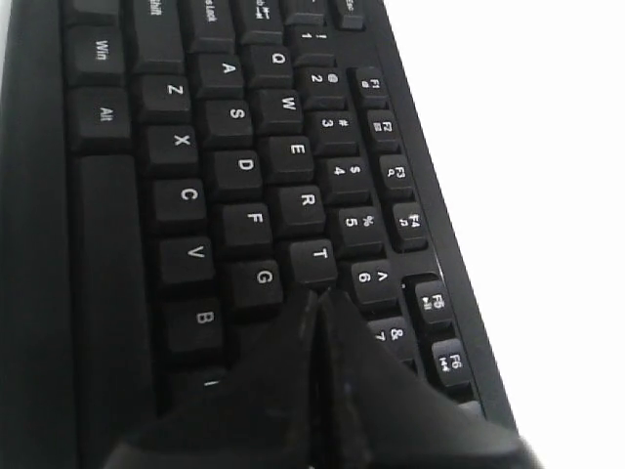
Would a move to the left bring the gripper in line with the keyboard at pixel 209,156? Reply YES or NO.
YES

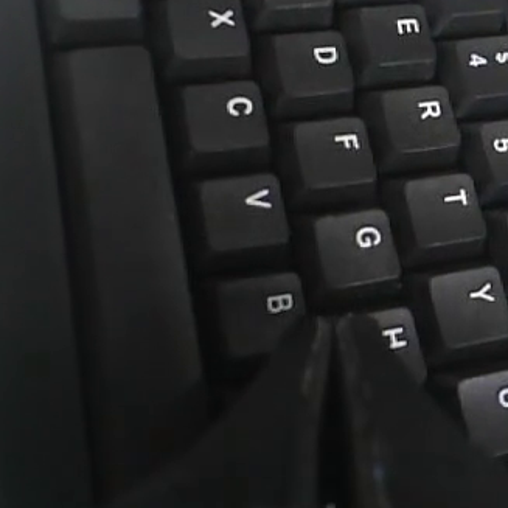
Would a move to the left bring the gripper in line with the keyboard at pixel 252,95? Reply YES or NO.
YES

